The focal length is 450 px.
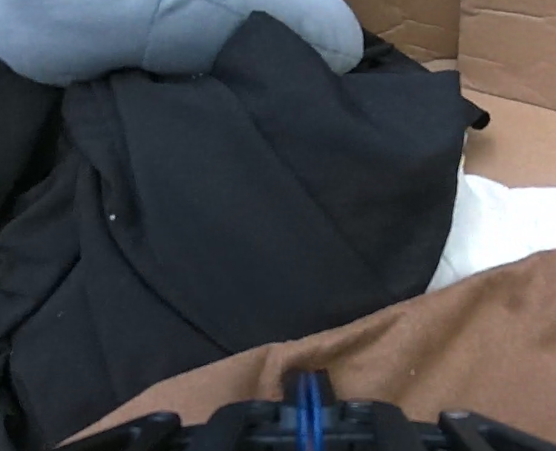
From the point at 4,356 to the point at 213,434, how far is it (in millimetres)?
131

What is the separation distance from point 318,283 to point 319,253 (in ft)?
0.034

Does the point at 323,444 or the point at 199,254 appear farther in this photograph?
the point at 199,254

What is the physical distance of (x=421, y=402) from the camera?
0.159 m

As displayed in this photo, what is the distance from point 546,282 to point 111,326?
0.189m

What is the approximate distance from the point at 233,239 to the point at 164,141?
4.9 cm

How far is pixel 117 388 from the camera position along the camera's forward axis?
0.143 meters

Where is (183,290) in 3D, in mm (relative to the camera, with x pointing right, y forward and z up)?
(-33, 151, -22)

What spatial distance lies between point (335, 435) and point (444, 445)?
2.5 cm

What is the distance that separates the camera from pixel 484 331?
174 millimetres

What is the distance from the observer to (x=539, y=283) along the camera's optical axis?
18.5cm

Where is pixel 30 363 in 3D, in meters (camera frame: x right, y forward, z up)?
(-0.101, 0.157, -0.053)

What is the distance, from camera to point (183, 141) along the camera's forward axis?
168 mm

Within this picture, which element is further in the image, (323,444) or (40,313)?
(40,313)

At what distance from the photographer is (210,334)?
0.488ft

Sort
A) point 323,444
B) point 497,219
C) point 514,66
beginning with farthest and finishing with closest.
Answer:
point 514,66, point 497,219, point 323,444

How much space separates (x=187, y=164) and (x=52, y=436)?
0.385 feet

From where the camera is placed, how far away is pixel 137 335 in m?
0.147

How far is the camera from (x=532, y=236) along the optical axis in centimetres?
21.5

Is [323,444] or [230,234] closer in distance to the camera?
[323,444]

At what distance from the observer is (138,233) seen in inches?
6.24

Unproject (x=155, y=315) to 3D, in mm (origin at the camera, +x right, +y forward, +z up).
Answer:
(-43, 150, -30)

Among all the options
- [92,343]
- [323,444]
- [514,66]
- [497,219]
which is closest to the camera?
[323,444]
